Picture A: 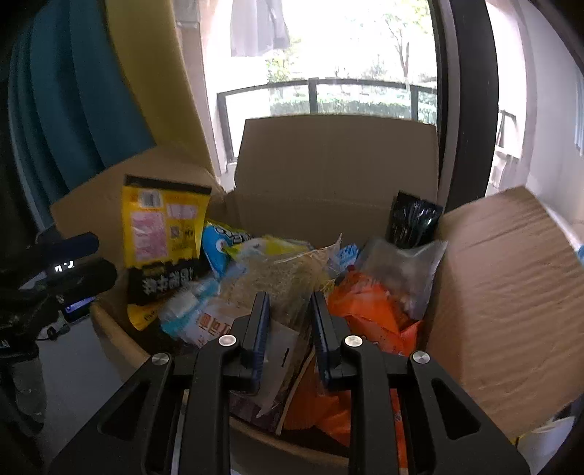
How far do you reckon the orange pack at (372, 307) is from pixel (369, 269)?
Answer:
81mm
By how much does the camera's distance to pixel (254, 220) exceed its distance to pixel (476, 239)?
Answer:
163mm
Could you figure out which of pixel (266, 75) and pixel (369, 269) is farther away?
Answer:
pixel (266, 75)
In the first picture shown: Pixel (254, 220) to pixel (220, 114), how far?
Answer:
1624mm
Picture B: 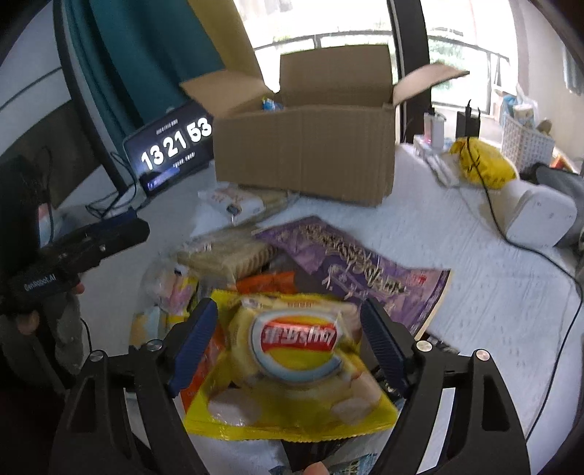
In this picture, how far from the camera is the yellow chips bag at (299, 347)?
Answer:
108mm
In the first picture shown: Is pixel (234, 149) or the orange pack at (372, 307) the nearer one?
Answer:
the orange pack at (372, 307)
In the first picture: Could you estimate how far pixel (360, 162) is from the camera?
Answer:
236mm
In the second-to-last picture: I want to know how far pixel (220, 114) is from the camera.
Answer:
1522mm
